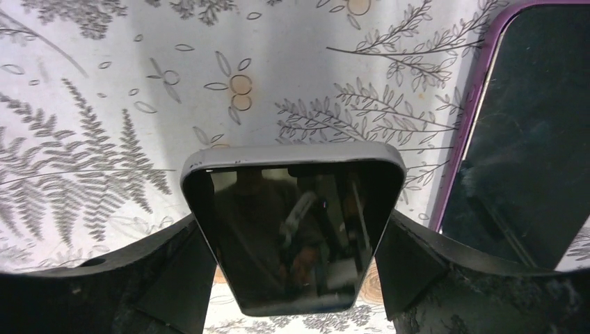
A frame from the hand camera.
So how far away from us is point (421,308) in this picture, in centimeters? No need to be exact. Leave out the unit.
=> 9
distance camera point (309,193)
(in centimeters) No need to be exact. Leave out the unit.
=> 10
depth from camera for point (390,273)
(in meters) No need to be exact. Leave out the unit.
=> 0.12
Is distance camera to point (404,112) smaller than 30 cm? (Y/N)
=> Y
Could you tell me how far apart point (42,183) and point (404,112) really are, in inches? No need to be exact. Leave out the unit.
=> 8
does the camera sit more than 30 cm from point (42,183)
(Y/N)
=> N
